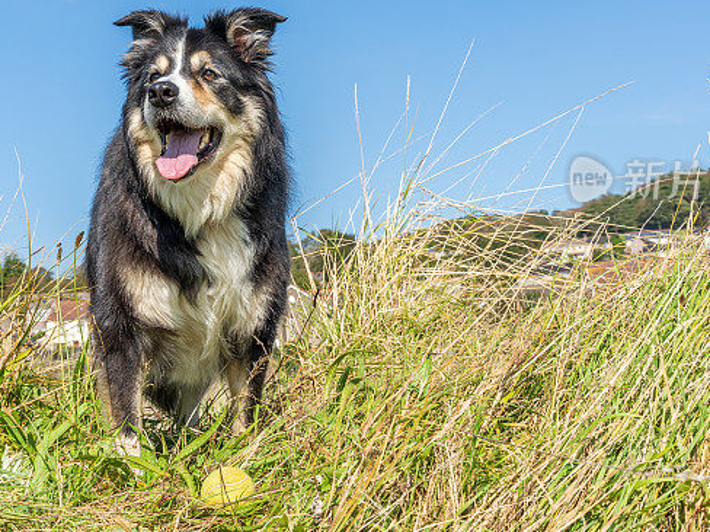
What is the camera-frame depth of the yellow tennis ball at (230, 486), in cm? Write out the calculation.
Edge pixels: (200, 488), (254, 488)
Physical size across the view ~ 19.8 cm
Apparent size = 254 - 200 = 54 px
Focal length ~ 770 px
Depth = focal length * physical size / apparent size = 770 * 19.8 / 54 = 282.3 cm
